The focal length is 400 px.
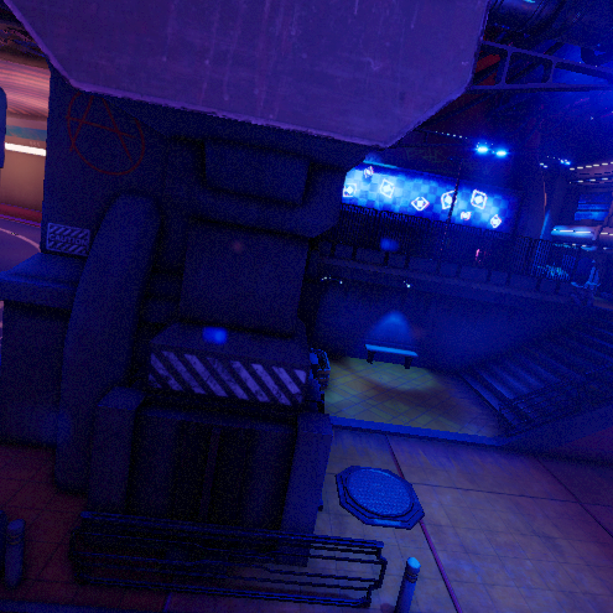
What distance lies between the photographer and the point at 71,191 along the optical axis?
8687 millimetres

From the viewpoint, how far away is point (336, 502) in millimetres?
9472

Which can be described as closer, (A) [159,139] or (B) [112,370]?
(B) [112,370]

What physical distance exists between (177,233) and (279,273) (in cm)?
320

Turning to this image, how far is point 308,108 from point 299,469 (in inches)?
232

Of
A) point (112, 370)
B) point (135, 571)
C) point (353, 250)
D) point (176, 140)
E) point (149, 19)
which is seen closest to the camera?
point (149, 19)

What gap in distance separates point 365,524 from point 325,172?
7452 mm

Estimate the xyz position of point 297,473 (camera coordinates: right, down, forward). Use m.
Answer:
(-0.14, 2.93, 7.20)

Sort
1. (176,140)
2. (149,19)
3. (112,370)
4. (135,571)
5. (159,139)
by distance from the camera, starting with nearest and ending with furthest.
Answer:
(149,19), (176,140), (135,571), (112,370), (159,139)

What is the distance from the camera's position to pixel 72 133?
8.41 m

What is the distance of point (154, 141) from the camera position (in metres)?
8.51

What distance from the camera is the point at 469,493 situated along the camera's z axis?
10.6 meters

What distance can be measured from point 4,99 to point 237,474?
261 inches

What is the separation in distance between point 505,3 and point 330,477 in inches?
418

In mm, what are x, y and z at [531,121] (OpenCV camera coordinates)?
(14790, -12124, 24949)

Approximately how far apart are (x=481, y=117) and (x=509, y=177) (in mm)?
5097

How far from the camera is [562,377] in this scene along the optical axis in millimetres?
16179

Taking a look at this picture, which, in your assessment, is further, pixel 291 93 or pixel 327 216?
pixel 327 216

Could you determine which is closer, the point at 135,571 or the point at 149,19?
the point at 149,19

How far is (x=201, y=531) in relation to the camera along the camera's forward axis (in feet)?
21.5

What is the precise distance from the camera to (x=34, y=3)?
3.55 meters

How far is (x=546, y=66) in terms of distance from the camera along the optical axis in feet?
15.1

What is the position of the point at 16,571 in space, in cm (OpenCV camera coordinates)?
(-441, 402, 640)
